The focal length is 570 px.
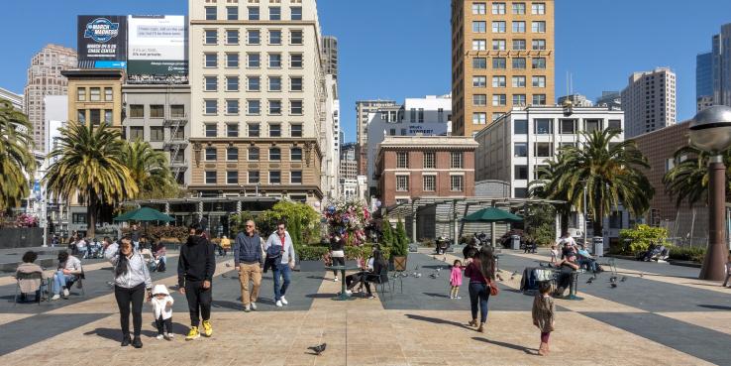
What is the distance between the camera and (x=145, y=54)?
2970 inches

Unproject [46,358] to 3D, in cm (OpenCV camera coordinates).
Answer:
(-491, 269, 877)

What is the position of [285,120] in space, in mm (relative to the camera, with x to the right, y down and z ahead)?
(-9891, -7740, 70750)

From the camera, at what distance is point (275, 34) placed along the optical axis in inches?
2788

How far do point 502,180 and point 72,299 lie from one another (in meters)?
67.1

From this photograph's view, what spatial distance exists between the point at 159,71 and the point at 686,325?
73.3 meters

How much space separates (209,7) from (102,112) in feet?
60.5

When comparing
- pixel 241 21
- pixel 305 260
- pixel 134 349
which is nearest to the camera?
pixel 134 349

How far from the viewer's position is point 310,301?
49.4 feet

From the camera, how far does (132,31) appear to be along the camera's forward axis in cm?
7575

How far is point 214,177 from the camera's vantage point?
6956 cm

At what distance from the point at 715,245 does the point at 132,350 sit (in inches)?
852

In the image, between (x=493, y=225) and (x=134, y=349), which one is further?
(x=493, y=225)

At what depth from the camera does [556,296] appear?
53.1 ft

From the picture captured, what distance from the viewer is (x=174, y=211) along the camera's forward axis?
191ft

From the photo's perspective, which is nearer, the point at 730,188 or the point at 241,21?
the point at 730,188

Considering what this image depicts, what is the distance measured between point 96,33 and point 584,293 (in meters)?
75.7

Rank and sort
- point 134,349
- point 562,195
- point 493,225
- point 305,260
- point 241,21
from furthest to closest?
point 241,21, point 562,195, point 493,225, point 305,260, point 134,349

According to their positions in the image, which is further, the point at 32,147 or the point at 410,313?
the point at 32,147

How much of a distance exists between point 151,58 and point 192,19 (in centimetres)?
932

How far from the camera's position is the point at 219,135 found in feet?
230

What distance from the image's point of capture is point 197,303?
1020 cm

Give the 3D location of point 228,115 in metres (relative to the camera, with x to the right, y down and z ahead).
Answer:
(-16.91, -8.30, 70.31)
